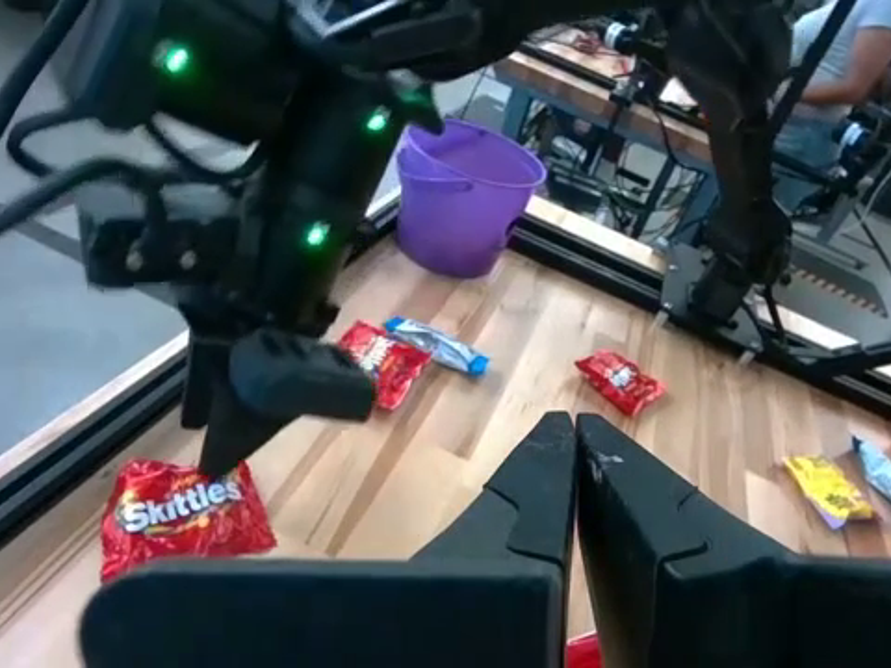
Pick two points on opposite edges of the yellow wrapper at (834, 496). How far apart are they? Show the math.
Actual span ~ 6.8 cm
Edges: (803, 456), (853, 519)
Apparent span = sqrt((853 - 803)**2 + (519 - 456)**2) = 80 px
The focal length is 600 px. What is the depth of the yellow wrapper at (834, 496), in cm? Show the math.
Depth = focal length * actual span / apparent span = 600 * 6.8 / 80 = 51.0 cm
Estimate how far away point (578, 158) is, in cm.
316.2
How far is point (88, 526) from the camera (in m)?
0.309
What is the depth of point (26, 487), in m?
0.301
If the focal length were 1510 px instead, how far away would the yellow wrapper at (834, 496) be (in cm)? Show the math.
Depth = focal length * actual span / apparent span = 1510 * 6.8 / 80 = 128.3 cm
